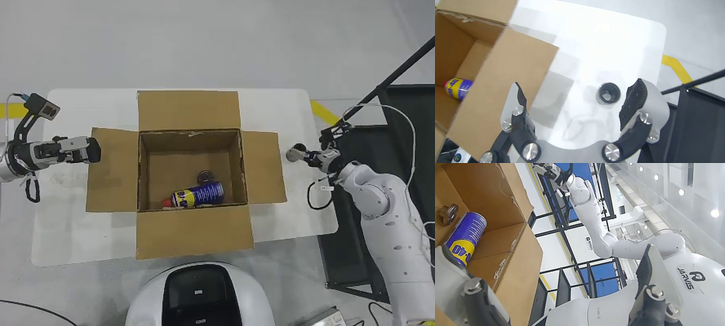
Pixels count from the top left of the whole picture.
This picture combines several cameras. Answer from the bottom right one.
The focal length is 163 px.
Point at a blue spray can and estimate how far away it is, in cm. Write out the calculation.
Position in the image: (465, 236)
Endpoints: (455, 230), (477, 243)
Span in the image = sqrt((477 - 455)**2 + (243 - 230)**2) = 26 px
Physical span ~ 5.7 cm
Depth = focal length * physical span / span in the image = 163 * 5.7 / 26 = 35.7 cm
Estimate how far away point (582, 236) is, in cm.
358.7
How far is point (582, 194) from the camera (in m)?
0.678
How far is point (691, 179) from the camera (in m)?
4.537
